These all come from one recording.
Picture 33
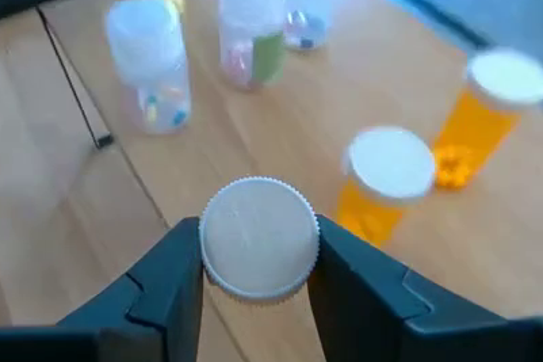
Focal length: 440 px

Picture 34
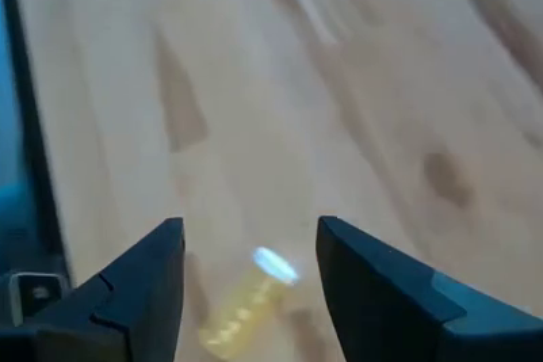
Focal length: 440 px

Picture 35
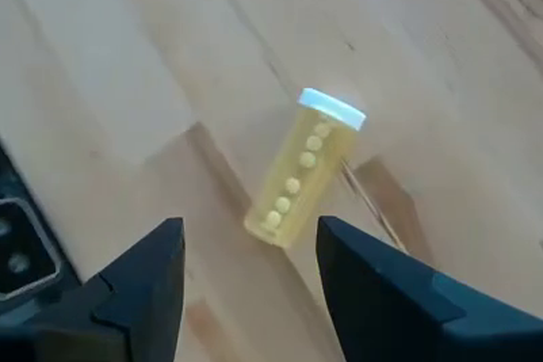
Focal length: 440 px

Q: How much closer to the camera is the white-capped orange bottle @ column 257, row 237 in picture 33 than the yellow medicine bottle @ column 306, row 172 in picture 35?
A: 101 millimeters
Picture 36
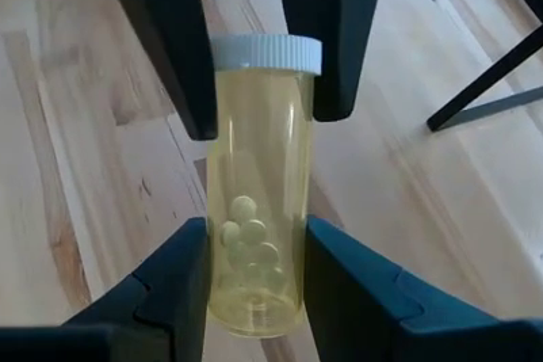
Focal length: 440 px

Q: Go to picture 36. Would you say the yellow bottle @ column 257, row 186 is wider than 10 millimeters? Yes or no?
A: yes
